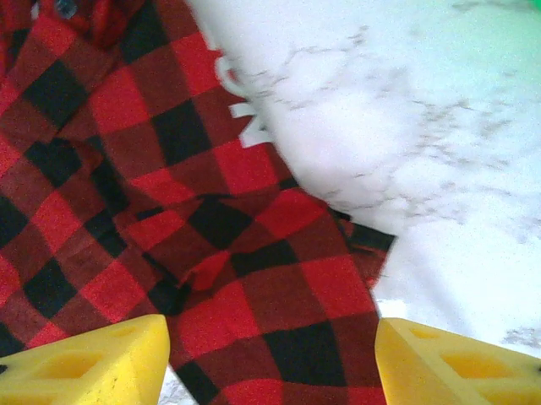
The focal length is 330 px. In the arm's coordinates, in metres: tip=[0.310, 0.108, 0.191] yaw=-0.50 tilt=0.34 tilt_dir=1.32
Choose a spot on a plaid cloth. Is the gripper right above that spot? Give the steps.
Plaid cloth: at (138, 207)
Where the gripper would land: (290, 241)
Gap right in the picture ≈ -0.121 m
Gap up in the picture ≈ 0.018 m
Picture right, in the arm's axes = (cos(yaw), sin(yaw)) = (cos(-0.50), sin(-0.50)) = (0.878, -0.479)
Picture up, in the arm's axes = (-sin(yaw), cos(yaw)) = (0.479, 0.878)
Move = gap right × picture right + gap up × picture up = -0.121 × (0.878, -0.479) + 0.018 × (0.479, 0.878) = (-0.098, 0.074) m
Target = tip + move = (0.310, 0.108) + (-0.098, 0.074) = (0.212, 0.182) m
Distance to move = √((-0.098)² + 0.074²) = 0.123 m
Lined up (within 0.02 m)? 0.123 ≥ 0.02, so no
